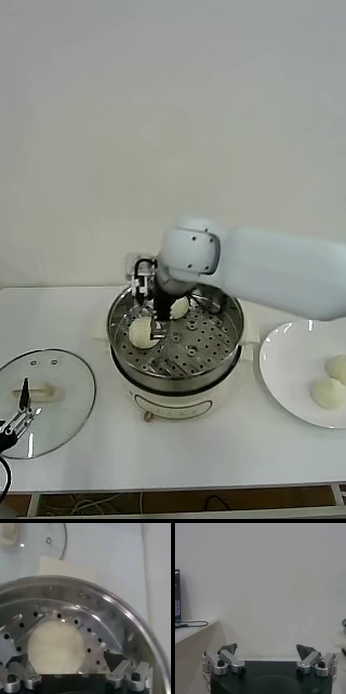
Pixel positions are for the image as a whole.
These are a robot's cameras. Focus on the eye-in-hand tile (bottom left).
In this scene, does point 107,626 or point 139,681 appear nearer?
point 139,681

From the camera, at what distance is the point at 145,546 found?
0.59m

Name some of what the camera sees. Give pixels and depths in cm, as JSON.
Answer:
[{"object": "cover", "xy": [3, 538], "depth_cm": 39.0}]

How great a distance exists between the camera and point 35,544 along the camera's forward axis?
1.444 ft

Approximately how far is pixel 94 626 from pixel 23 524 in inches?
12.56

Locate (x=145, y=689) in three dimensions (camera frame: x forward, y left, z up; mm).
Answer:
(160, -48, -66)

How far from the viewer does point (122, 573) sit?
0.53 m

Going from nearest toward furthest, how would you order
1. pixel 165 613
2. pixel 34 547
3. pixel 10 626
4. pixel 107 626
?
pixel 10 626 → pixel 107 626 → pixel 34 547 → pixel 165 613

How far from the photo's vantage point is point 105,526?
0.54m

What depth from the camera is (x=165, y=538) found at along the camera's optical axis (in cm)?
61.8

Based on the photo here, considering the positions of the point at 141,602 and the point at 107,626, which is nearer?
the point at 107,626

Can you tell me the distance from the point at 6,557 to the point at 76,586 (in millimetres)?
233

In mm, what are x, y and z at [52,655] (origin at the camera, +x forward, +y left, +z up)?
(261, 47, -67)

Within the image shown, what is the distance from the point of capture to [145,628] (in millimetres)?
275

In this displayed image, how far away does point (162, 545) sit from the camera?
23.67 inches

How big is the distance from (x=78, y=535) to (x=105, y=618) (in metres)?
0.30

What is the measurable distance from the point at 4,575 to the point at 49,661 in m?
0.23

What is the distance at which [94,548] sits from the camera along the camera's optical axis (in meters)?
0.51
